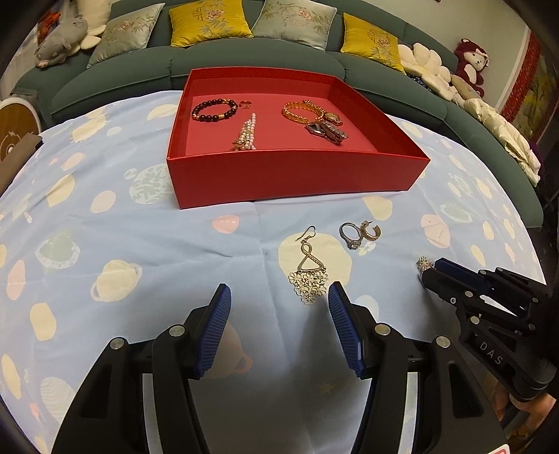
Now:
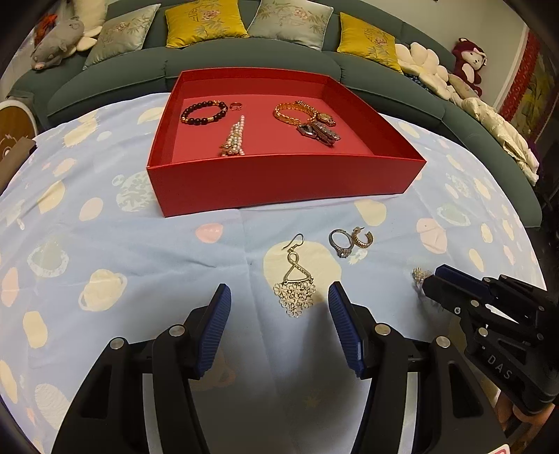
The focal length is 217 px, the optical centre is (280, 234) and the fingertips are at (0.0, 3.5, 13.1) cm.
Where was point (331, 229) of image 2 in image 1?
[341, 222]
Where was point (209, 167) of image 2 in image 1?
[224, 161]
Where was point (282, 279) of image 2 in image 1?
[297, 268]
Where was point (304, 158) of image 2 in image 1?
[314, 153]
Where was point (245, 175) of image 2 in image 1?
[258, 170]
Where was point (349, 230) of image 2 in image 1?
[358, 224]
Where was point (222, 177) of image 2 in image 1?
[236, 171]
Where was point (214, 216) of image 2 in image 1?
[229, 209]
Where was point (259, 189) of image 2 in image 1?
[273, 183]
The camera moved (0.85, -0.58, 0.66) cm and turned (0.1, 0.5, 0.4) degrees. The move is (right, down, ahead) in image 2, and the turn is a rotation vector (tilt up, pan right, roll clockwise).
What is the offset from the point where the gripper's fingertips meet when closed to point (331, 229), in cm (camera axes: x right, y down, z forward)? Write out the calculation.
In image 1: (341, 222)
Lens distortion: small
Without the rotation = (341, 222) rotated by (-0.1, -0.5, -0.4) degrees = (339, 222)
Disparity in x = 339 − 331 = 8 px, too small to triangulate
Estimated depth ≈ 16.7 cm
Right of the camera = (x − centre x) × depth ÷ focal length = (331 − 280) × 16.7 ÷ 217 = 3.9 cm
Down from the camera = (y − centre y) × depth ÷ focal length = (229 − 234) × 16.7 ÷ 217 = -0.4 cm
Offset = (right, down, depth) − fingertips = (3.9, -0.4, 16.7) − (0.0, 3.5, 13.1) = (3.9, -3.9, 3.6) cm
Between the fingers? no
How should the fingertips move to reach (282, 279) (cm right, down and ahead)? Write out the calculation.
In image 1: (297, 268)
Lens distortion: small
Without the rotation = (297, 268) rotated by (-0.1, -0.5, -0.4) degrees = (295, 268)
Disparity in x = 295 − 282 = 13 px
Pixels from centre = 295 − 280 = 15 px
Depth = (focal length × move right − pixels from centre × move ahead) ÷ disparity = (217 × 0.85 − 15 × 0.66) ÷ 13 = (184.45 − 9.9) ÷ 13 = 174.55 ÷ 13 = 13.4 cm
Right of the camera = (x − centre x) × depth ÷ focal length = (282 − 280) × 13.4 ÷ 217 = 0.1 cm
Down from the camera = (y − centre y) × depth ÷ focal length = (279 − 234) × 13.4 ÷ 217 = 2.8 cm
Offset = (right, down, depth) − fingertips = (0.1, 2.8, 13.4) − (0.0, 3.5, 13.1) = (0.1, -0.7, 0.3) cm
Between the fingers? maybe
